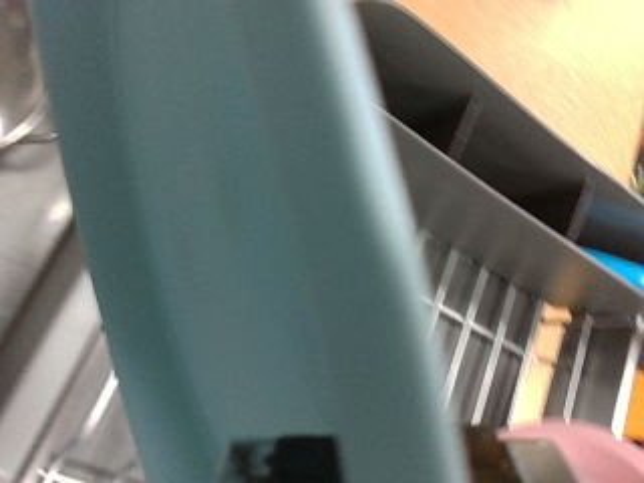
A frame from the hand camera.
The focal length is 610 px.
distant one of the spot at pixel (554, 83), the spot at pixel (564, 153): The spot at pixel (554, 83).
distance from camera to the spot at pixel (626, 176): 738 millimetres.
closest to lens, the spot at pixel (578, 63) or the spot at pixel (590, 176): The spot at pixel (590, 176).
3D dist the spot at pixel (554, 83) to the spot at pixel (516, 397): 393 millimetres.
